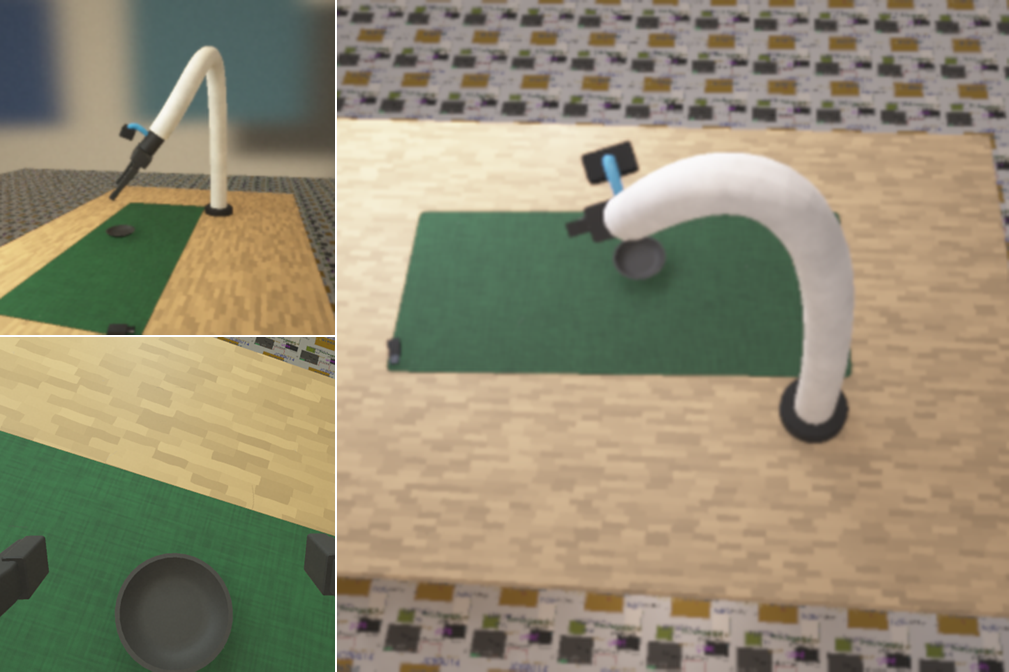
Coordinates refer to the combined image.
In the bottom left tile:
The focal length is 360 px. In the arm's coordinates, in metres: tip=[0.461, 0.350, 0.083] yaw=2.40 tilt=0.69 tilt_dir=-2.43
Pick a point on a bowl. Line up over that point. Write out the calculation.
Bowl: pixel (174, 613)
Where the gripper would land if lowered vertically: (161, 600)
Offset right in the image ≈ 0.009 m
Offset up in the image ≈ -0.008 m
Image right, in the arm's axes = (cos(yaw), sin(yaw)) = (cos(2.40), sin(2.40)) = (-0.737, 0.675)
Image up, in the arm's axes = (-sin(yaw), cos(yaw)) = (-0.675, -0.737)
Move = offset right × image right + offset up × image up = 0.009 × (-0.737, 0.675) + (-0.008) × (-0.675, -0.737) = (-0.001, 0.012) m
Target = tip + move = (0.461, 0.350) + (-0.001, 0.012) = (0.460, 0.362) m
Distance to move = √((-0.001)² + 0.012²) = 0.012 m
Already lined up (within 0.02 m)? 0.012 < 0.02, so yes
